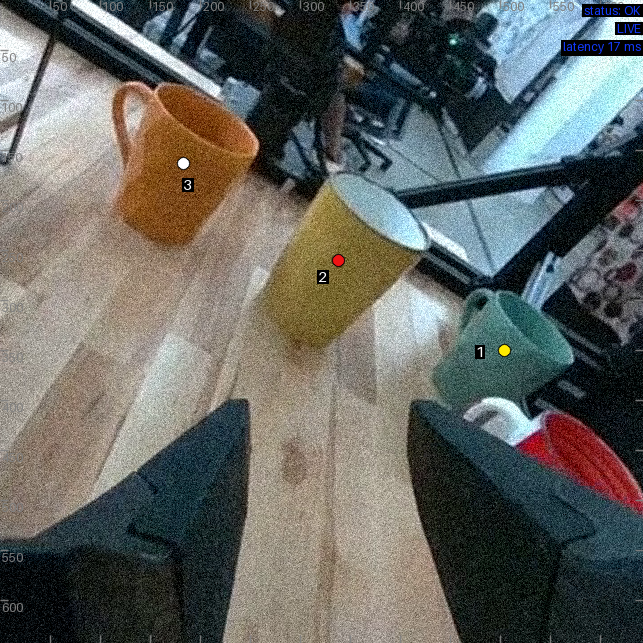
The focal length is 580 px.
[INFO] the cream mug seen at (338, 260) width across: 8 centimeters
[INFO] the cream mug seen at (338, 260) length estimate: 14 centimeters
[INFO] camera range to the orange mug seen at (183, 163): 42 centimeters
